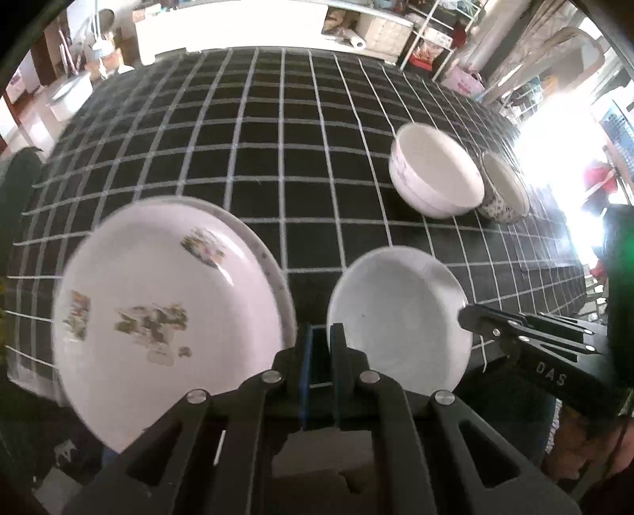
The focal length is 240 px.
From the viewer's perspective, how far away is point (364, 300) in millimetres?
179

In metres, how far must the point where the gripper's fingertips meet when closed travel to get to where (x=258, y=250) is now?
0.066

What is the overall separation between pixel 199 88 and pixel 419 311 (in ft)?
1.336

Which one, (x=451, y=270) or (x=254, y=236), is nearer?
(x=254, y=236)

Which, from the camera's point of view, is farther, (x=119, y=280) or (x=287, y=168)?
(x=287, y=168)

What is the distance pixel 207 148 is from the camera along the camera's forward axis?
0.225 meters

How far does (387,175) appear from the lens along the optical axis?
0.266m

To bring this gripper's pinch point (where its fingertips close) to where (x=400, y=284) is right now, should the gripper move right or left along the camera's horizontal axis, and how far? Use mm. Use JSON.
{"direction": "right", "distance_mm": 62}

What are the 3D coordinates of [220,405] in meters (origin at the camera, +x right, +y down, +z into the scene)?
(-0.034, 0.046, 0.066)

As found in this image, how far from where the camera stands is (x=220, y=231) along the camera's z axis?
157 millimetres

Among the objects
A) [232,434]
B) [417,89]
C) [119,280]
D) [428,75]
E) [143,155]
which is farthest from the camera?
[428,75]

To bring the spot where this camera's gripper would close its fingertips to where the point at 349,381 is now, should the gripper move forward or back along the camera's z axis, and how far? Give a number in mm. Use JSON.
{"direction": "back", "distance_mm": 50}

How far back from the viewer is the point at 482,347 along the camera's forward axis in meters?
0.221

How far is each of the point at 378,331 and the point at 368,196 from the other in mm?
142

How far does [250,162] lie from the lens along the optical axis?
9.07 inches

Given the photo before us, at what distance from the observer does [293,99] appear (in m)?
0.279

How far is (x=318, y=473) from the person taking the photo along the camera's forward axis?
5.90 inches

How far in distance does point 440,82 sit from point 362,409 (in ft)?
7.039

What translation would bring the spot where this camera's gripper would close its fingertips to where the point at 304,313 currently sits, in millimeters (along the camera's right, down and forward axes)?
(-13, 4, 65)

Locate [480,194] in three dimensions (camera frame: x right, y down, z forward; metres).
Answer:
(0.170, -0.077, 0.211)

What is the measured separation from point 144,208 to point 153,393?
0.463ft

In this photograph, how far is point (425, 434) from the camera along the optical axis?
60mm

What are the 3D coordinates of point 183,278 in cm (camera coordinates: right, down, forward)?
(-10.7, 0.9, 16.7)

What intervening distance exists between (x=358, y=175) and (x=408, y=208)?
0.068 m

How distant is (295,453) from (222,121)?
358 mm

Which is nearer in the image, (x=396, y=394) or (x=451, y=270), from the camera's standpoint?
(x=396, y=394)

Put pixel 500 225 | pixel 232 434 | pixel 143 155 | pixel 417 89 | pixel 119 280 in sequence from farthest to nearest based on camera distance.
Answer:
pixel 417 89
pixel 500 225
pixel 143 155
pixel 119 280
pixel 232 434
